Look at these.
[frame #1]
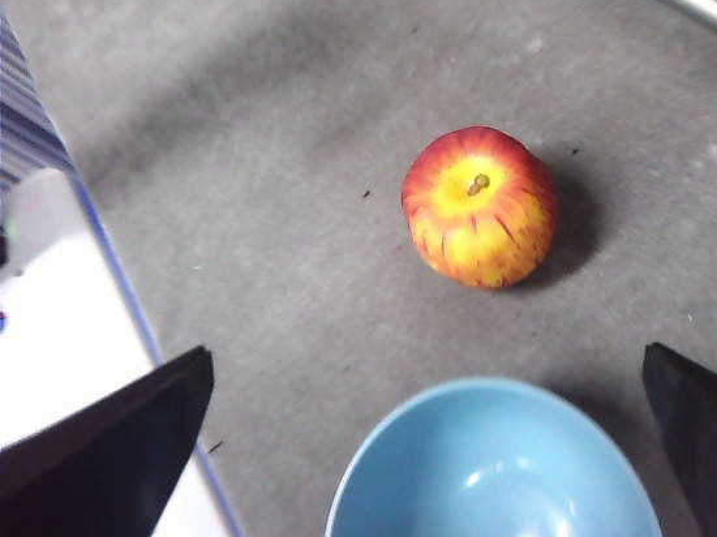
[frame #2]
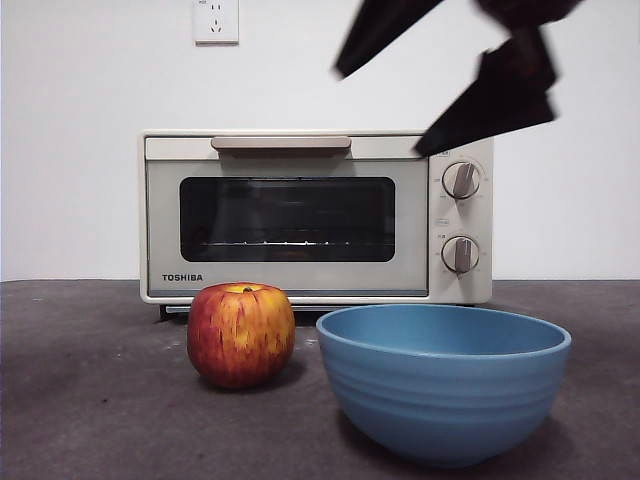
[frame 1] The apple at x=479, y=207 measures 74 mm across.
